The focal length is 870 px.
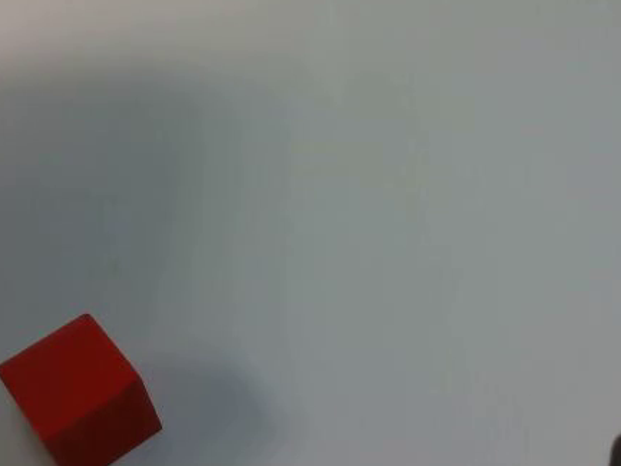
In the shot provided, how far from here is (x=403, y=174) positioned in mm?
542

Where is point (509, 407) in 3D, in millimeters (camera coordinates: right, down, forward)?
(99, 87, 431)

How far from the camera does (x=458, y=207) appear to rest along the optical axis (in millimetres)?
520

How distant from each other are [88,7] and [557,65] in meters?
0.35

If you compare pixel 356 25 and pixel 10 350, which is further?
pixel 356 25

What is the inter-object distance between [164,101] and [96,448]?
10.64 inches

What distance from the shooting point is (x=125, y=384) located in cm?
40.0

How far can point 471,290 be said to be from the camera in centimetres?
48.0

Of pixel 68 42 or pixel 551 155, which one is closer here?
pixel 551 155

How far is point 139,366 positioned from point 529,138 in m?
0.28

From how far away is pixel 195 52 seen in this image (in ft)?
2.09

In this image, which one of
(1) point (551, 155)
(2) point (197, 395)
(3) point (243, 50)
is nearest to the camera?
(2) point (197, 395)

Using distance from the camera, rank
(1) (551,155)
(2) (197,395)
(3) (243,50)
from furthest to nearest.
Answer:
(3) (243,50)
(1) (551,155)
(2) (197,395)

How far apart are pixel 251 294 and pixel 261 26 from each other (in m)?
0.25

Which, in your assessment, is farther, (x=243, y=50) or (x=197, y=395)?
(x=243, y=50)

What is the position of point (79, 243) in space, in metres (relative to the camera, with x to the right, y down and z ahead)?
(-0.137, 0.006, 0.527)

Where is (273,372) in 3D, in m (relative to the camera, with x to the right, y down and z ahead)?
(-0.020, 0.073, 0.457)

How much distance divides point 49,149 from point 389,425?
11.77 inches

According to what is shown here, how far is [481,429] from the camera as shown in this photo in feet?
1.39

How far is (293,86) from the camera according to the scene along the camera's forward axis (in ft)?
1.98

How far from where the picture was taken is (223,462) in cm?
42.6

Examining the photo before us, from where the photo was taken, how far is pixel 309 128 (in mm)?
576

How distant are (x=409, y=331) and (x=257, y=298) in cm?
8.8
